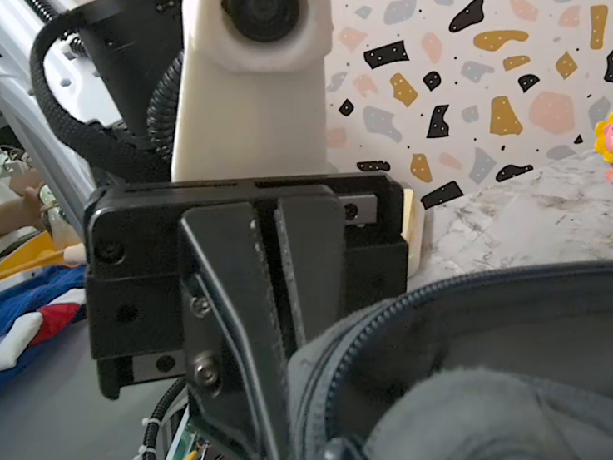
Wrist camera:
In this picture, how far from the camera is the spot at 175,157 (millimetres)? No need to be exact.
183 millimeters

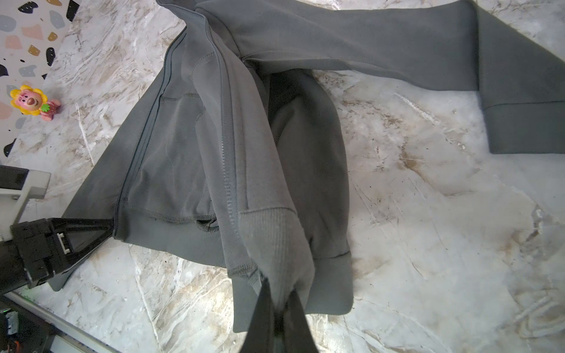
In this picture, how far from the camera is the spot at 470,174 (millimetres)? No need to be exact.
238 millimeters

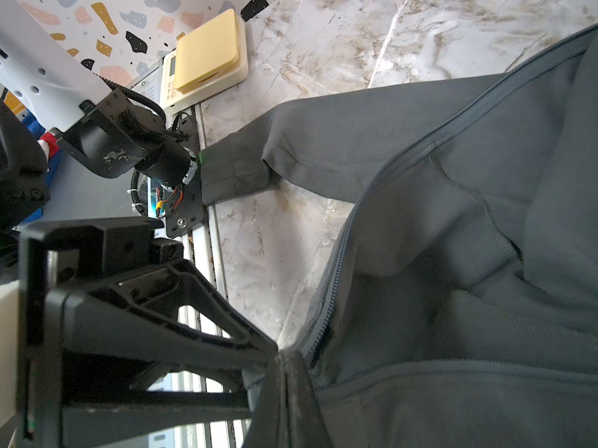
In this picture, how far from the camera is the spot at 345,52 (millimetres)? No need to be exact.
353 millimeters

